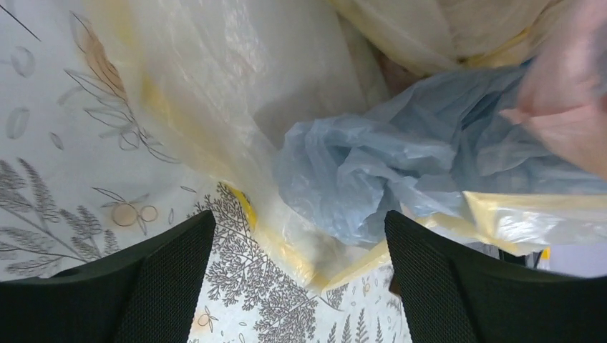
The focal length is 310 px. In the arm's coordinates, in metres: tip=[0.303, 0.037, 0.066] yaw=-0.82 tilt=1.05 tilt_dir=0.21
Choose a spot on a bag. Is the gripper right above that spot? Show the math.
Bag: pixel (249, 67)
Where the gripper would land: (246, 203)
Gap right in the image ≈ 0.001 m
Gap up in the image ≈ 0.082 m
Image right, in the arm's axes = (cos(yaw), sin(yaw)) = (cos(-0.82), sin(-0.82)) = (0.682, -0.731)
Image up, in the arm's axes = (-sin(yaw), cos(yaw)) = (0.731, 0.682)
Move = gap right · image right + gap up · image up = 0.001 · (0.682, -0.731) + 0.082 · (0.731, 0.682) = (0.061, 0.055) m
Goal = tip + move = (0.303, 0.037) + (0.061, 0.055) = (0.364, 0.092) m
Length of the move = √(0.061² + 0.055²) = 0.082 m
Lined up (within 0.02 m)? 0.082 ≥ 0.02, so no
